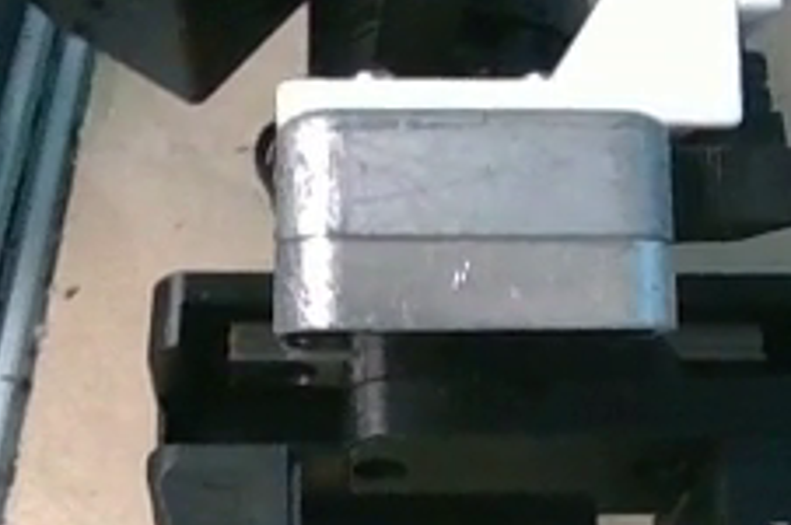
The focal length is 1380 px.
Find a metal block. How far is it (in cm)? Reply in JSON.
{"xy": [421, 218], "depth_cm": 13.8}
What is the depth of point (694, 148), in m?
0.151
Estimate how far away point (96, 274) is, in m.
0.447
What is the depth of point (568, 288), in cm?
13.7
